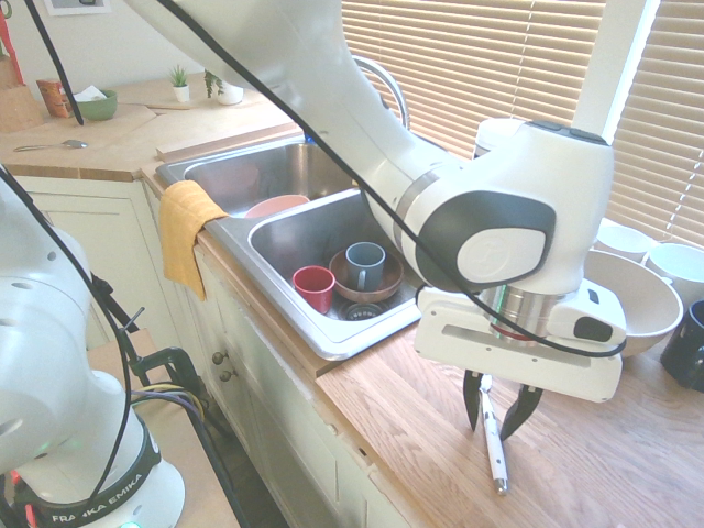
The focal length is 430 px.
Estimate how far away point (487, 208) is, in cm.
30.3
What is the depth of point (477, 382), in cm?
47.2
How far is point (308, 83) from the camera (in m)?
0.31
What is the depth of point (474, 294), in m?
0.43
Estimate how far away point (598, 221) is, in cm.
34.3
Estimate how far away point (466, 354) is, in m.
0.45
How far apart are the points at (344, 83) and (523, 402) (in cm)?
36.4
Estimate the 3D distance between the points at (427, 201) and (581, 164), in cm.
11.5
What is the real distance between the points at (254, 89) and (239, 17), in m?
0.06
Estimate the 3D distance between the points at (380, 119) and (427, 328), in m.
0.22
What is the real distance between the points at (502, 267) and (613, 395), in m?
0.20
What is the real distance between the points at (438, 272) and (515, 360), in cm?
17.4
